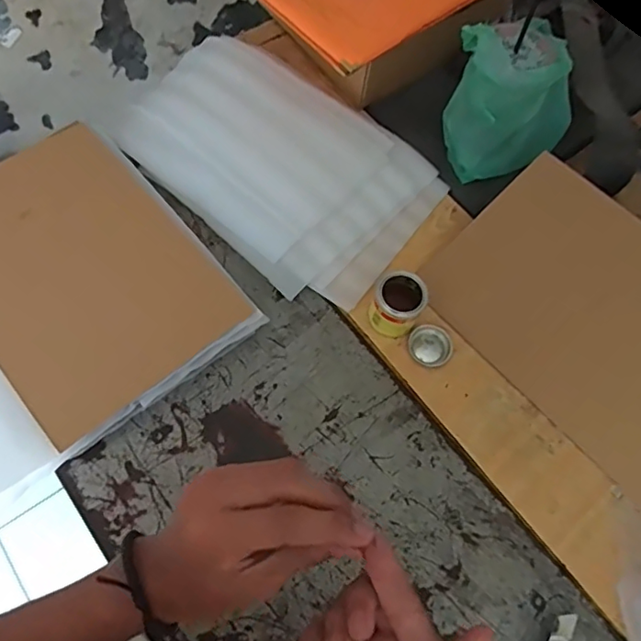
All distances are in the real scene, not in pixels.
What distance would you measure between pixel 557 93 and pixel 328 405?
1.468 ft

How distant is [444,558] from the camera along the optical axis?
0.549 meters

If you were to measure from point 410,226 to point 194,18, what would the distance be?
889 millimetres

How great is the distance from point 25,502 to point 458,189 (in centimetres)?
120.2

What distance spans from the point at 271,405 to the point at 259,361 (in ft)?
0.171

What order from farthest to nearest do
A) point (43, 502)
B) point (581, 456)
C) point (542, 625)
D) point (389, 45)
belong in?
point (43, 502) > point (389, 45) > point (581, 456) > point (542, 625)

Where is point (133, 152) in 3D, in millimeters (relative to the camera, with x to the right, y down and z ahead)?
(-233, -209, 689)

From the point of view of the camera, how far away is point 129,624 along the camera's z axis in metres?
0.333

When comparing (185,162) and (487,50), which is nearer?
(487,50)

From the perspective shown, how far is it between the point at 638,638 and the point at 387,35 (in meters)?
0.690

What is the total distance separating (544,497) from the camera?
0.574 meters

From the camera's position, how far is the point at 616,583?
0.543 m

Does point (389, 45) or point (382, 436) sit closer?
point (382, 436)

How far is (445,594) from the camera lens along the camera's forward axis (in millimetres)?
537

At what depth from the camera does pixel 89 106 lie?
1248 mm

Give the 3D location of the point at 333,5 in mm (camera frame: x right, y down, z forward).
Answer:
(16, -374, 654)

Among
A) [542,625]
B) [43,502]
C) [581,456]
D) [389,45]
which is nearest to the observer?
[542,625]

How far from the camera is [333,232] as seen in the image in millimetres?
654

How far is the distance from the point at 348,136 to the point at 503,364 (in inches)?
13.43

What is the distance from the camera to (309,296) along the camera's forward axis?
0.656m

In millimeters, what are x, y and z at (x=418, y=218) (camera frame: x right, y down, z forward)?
(123, -129, 696)

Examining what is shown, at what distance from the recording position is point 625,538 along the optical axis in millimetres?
562
